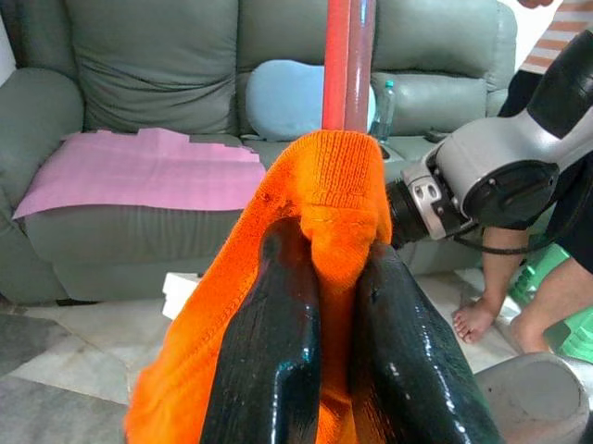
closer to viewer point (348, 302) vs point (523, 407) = Point (348, 302)
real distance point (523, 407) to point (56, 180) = 0.988m
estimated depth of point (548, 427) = 0.290m
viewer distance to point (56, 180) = 0.882m
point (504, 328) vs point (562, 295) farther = Point (504, 328)
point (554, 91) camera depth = 0.260m
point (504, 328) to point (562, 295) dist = 0.263m
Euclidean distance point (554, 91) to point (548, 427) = 0.257m
